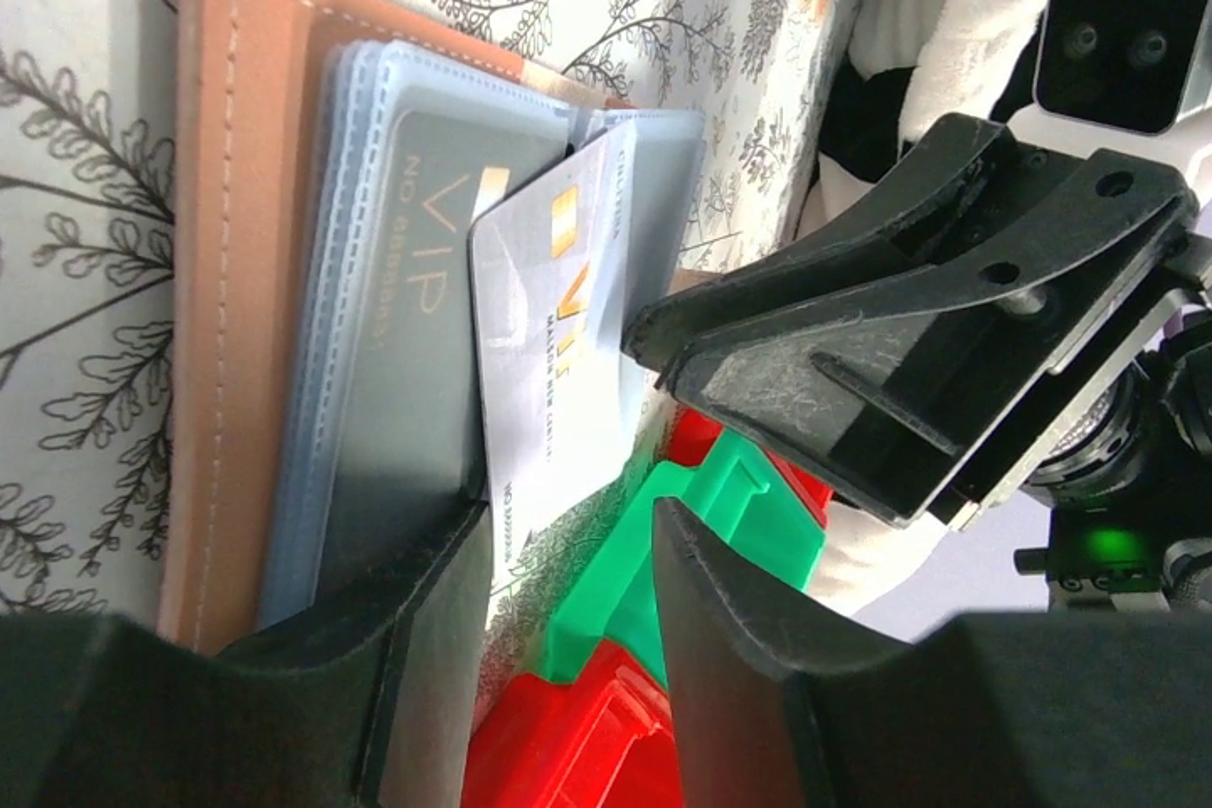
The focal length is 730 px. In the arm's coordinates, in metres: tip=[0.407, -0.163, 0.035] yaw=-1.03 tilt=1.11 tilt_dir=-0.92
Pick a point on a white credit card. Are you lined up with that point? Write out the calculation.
White credit card: pixel (551, 239)
Going straight down, the gripper lands at: (526, 484)
Error right in the image ~ 0.013 m
Error up in the image ~ 0.051 m
Image right, in the arm's axes = (cos(yaw), sin(yaw)) = (cos(-1.03), sin(-1.03)) = (0.515, -0.857)
Image up, in the arm's axes = (-sin(yaw), cos(yaw)) = (0.857, 0.515)
Move = error right * image right + error up * image up = 0.013 * (0.515, -0.857) + 0.051 * (0.857, 0.515) = (0.050, 0.015) m
Target = tip + move = (0.407, -0.163) + (0.050, 0.015) = (0.457, -0.148) m
Length of the move = sqrt(0.050**2 + 0.015**2) = 0.052 m
Lined up (within 0.02 m)? 0.052 >= 0.02, so no
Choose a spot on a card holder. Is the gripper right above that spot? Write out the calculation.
Card holder: pixel (443, 133)
Going straight down, the gripper lands at: (526, 484)
Error right in the image ~ -0.011 m
Error up in the image ~ 0.079 m
Image right, in the arm's axes = (cos(yaw), sin(yaw)) = (cos(-1.03), sin(-1.03)) = (0.515, -0.857)
Image up, in the arm's axes = (-sin(yaw), cos(yaw)) = (0.857, 0.515)
Move = error right * image right + error up * image up = -0.011 * (0.515, -0.857) + 0.079 * (0.857, 0.515) = (0.062, 0.050) m
Target = tip + move = (0.407, -0.163) + (0.062, 0.050) = (0.469, -0.113) m
Length of the move = sqrt(0.062**2 + 0.050**2) = 0.080 m
Lined up (within 0.02 m)? 0.080 >= 0.02, so no
